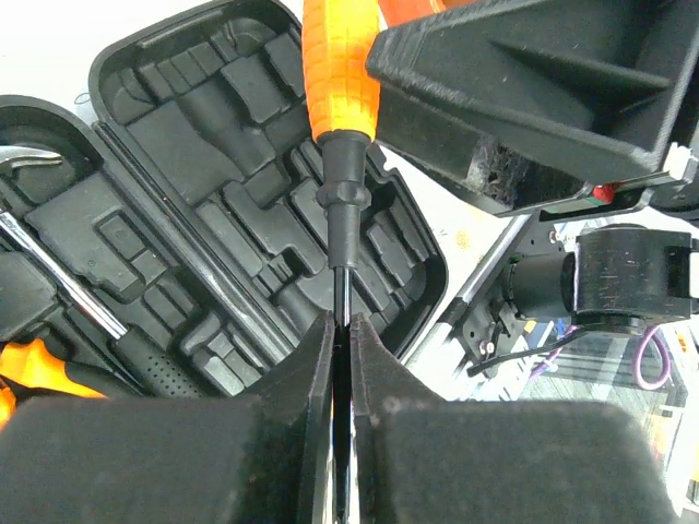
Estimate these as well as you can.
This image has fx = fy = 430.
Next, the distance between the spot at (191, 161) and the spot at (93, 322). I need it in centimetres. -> 10.3 cm.
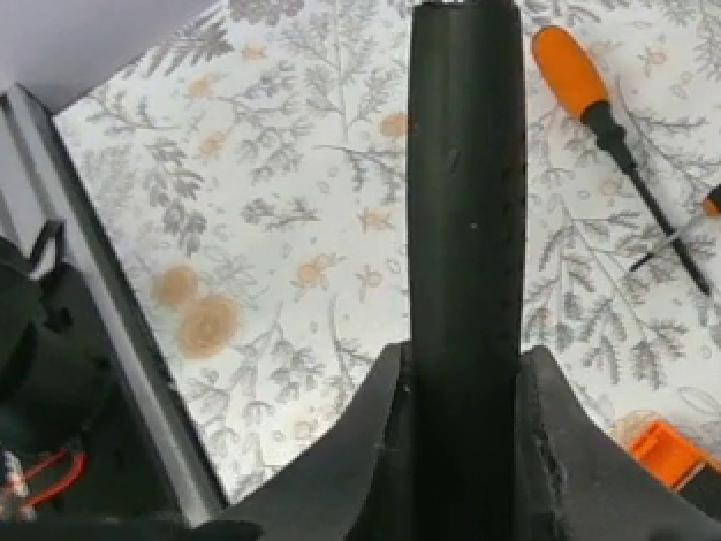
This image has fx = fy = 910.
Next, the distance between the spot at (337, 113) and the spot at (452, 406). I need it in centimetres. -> 46.3 cm.
